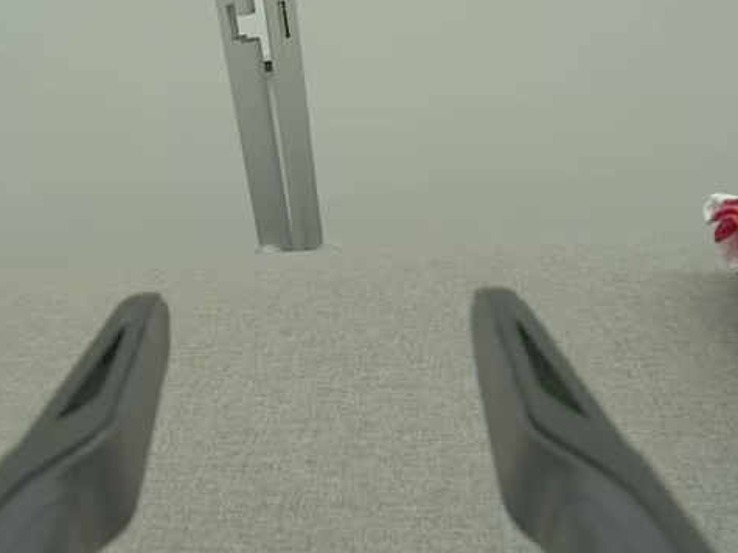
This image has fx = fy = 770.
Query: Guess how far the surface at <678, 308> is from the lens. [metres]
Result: ~0.41 metres
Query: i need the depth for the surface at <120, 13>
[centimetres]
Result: ~76 centimetres
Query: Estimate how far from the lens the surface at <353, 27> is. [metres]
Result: ~0.74 metres
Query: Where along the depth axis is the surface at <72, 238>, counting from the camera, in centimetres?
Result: ~88 centimetres
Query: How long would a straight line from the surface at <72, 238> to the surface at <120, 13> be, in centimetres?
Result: ~27 centimetres
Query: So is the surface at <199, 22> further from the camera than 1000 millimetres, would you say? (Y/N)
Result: N
